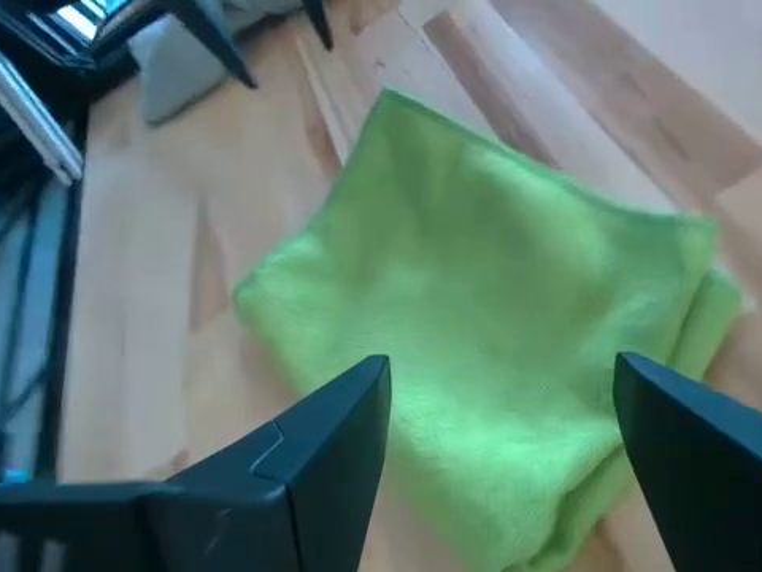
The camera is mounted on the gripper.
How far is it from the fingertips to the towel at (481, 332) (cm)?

11 cm

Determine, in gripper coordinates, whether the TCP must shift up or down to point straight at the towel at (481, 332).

down

